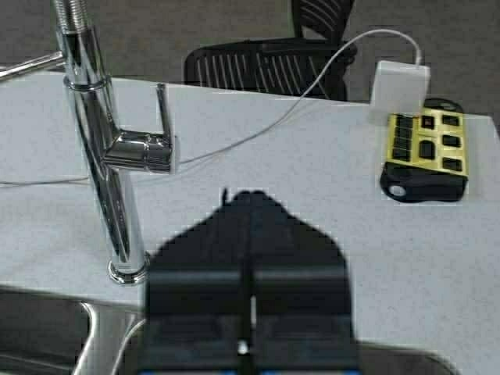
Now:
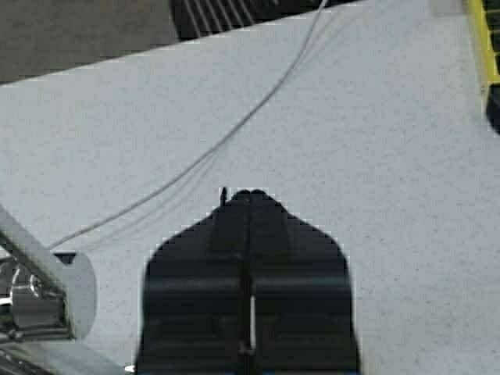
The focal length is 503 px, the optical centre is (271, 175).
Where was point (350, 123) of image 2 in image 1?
[303, 163]
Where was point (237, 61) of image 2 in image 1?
[241, 109]
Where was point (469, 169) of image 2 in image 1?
[362, 203]
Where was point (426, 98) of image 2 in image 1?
[351, 162]
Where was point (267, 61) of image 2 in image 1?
[261, 115]
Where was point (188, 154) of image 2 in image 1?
[197, 151]
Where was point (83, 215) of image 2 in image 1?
hidden
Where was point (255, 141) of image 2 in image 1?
[242, 156]
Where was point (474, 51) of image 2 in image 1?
[384, 146]
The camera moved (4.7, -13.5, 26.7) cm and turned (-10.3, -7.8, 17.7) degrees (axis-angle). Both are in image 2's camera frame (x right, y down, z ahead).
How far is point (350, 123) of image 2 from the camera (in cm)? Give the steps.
Same point in image 1: (303, 163)
Lens distortion: small
With the camera's turn undone = (303, 163) rotated by (10.3, 7.8, -17.7) degrees = (354, 51)
Parallax in y = 51 − 123 = -72 px
Pixels from centre = 51 − 175 = -124 px
Depth = (focal length × move down − pixels from centre × move ahead) / parallax = (503 × (-13.5) − (-124) × 26.7) / (-72) = (-6790.5 − (-3310.8)) / (-72) = -3479.7 / (-72) = 48.3 cm
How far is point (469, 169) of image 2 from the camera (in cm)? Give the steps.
Same point in image 1: (362, 203)
Lens distortion: small
With the camera's turn undone = (362, 203) rotated by (10.3, 7.8, -17.7) degrees = (426, 72)
Parallax in y = 72 − 169 = -97 px
Pixels from centre = 72 − 175 = -103 px
Depth = (focal length × move down − pixels from centre × move ahead) / parallax = (503 × (-13.5) − (-103) × 26.7) / (-97) = (-6790.5 − (-2750.1)) / (-97) = -4040.4 / (-97) = 41.7 cm
